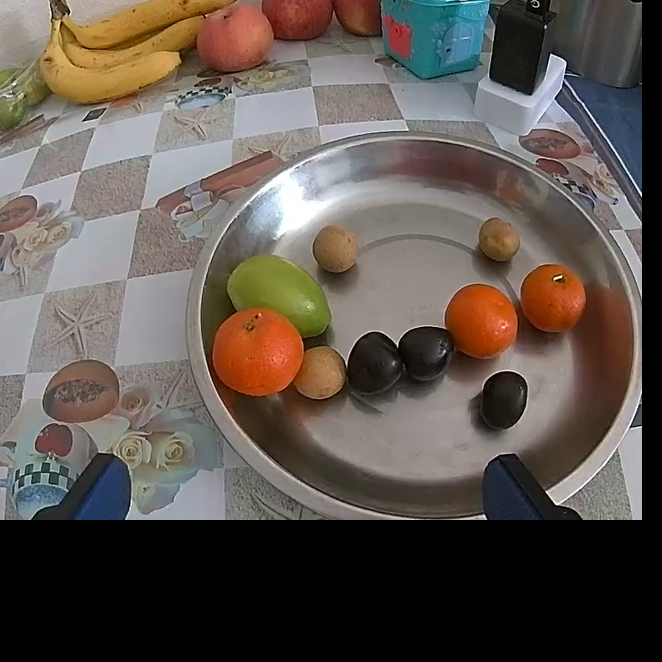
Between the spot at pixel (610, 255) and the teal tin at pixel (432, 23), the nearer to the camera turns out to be the spot at pixel (610, 255).
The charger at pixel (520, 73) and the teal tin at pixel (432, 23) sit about 8.4 centimetres from each other.
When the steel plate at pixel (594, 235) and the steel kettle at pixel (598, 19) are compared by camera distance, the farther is the steel kettle.
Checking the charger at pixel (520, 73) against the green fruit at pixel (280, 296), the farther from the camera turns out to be the charger.
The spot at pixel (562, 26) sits 39.7 centimetres from the camera.
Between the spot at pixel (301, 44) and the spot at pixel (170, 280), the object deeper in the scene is the spot at pixel (301, 44).
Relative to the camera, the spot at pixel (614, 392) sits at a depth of 18.5 centimetres.
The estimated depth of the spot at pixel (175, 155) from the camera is 35.1 centimetres.
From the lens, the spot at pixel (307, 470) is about 18.4 centimetres away.
